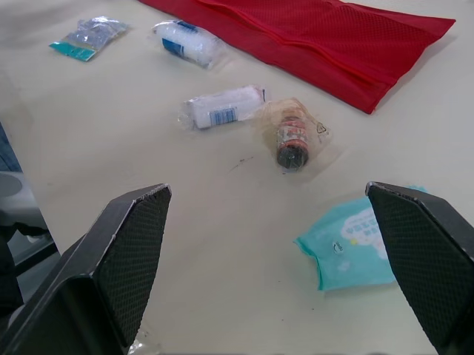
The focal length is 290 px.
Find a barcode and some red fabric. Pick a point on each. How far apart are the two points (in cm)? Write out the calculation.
Barcode: at (221, 116), depth ≈ 27.3 cm
Red fabric: at (352, 49), depth ≈ 32.8 cm
Gap across the image ≈ 17.2 cm
Depth gap = 32.8 - 27.3 = 5.5 cm
Straight-line distance = √(gap across the image² + depth gap²) = √(17.2² + 5.5²) = 18.1 cm
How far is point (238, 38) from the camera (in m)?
0.37
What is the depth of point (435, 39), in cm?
32.6
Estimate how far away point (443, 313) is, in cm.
6.6
